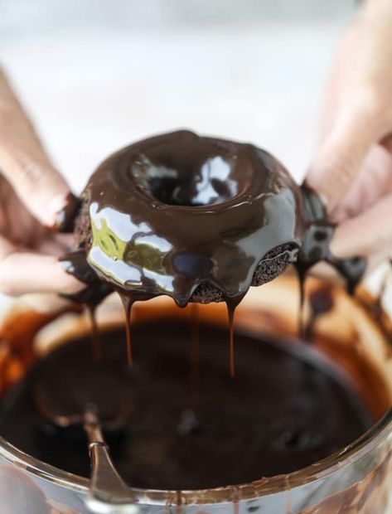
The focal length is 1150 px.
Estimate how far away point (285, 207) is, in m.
0.420
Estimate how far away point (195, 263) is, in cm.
40.1
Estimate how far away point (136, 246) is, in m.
0.408
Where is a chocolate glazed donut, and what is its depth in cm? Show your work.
Position in the image: (196, 220)
Edges: (76, 223), (325, 220)
Apparent span = sqrt((325 - 76)^2 + (223 - 220)^2) = 249 px
Physical span ≈ 9.0 cm
Depth = focal length * physical span / apparent span = 1150 * 9.0 / 249 = 41.6 cm
